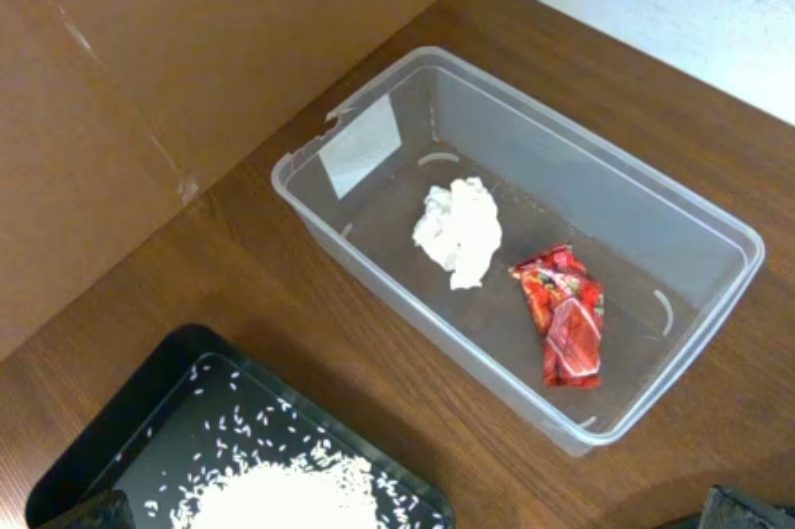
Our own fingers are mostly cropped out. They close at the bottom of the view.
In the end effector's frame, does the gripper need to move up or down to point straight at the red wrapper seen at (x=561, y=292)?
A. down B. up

A.

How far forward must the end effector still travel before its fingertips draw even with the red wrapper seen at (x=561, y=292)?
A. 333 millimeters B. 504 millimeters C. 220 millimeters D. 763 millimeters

A.

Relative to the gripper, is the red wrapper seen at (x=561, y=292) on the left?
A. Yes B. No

B.

